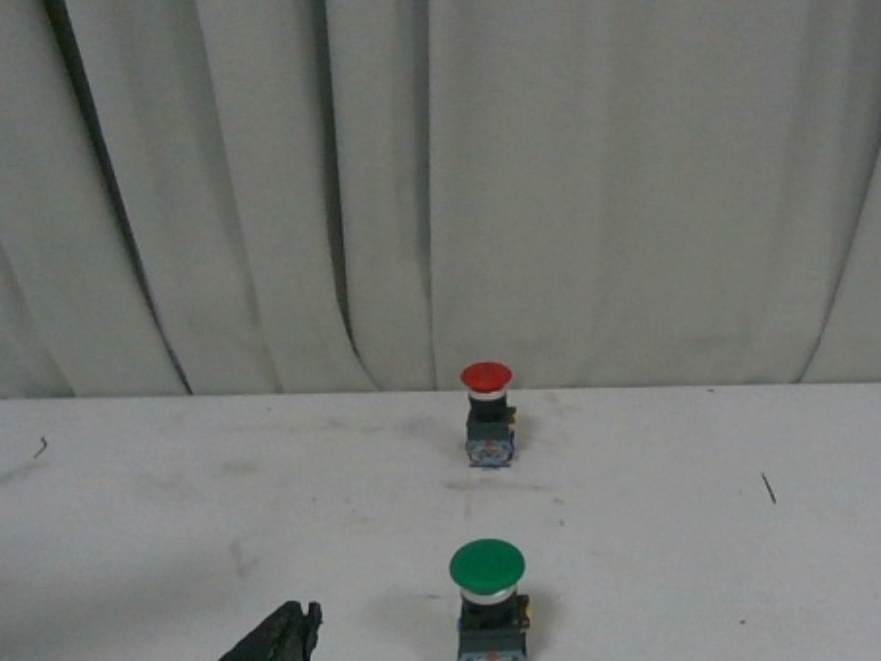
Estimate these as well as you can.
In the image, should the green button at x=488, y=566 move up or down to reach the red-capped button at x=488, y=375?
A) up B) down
A)
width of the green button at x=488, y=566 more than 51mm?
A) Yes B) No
B)
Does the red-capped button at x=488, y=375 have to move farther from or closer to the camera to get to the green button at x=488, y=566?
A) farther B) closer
B)
